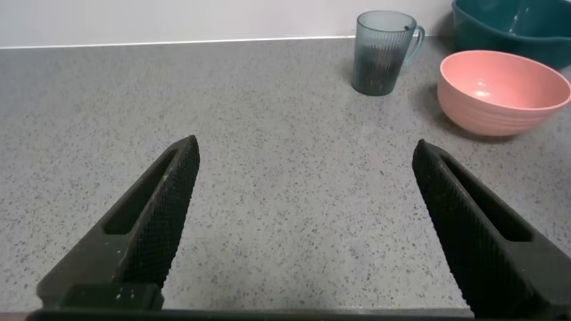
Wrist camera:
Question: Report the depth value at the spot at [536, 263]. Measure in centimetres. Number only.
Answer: 6.8

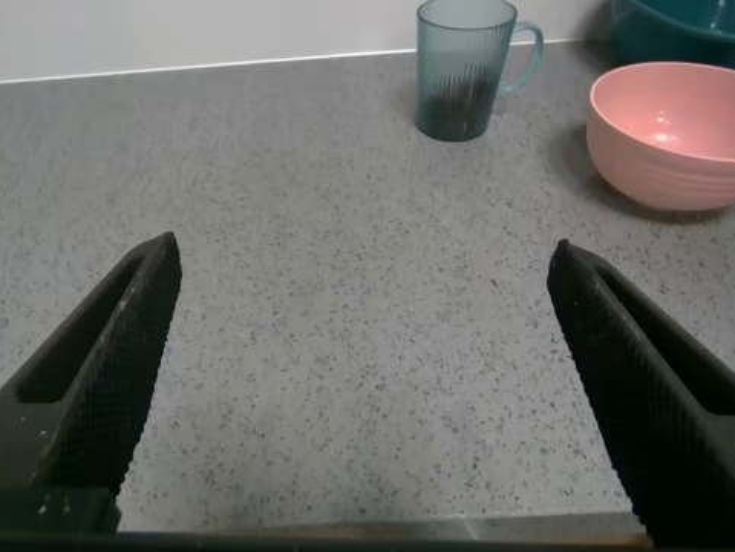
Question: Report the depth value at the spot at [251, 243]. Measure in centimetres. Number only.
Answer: 38.6

